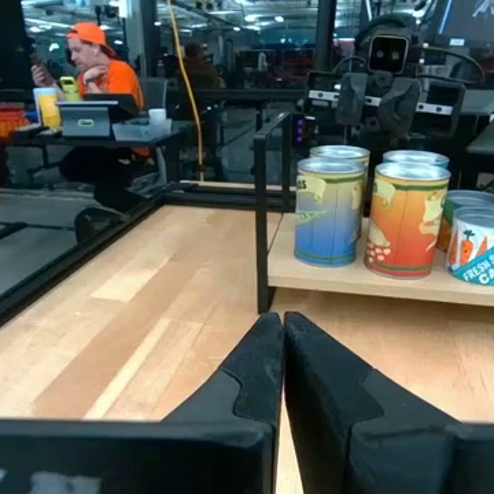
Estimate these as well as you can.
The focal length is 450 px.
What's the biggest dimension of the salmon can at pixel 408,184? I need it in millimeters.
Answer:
about 110 mm
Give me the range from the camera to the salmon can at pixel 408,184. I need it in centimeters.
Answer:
about 40.4 cm
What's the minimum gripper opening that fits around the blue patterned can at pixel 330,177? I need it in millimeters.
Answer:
about 62 mm
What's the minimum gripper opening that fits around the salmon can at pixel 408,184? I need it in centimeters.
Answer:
about 6.4 cm
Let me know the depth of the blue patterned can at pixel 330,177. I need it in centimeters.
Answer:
about 42.1 cm
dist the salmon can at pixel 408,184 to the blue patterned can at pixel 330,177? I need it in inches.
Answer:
about 2.8 in
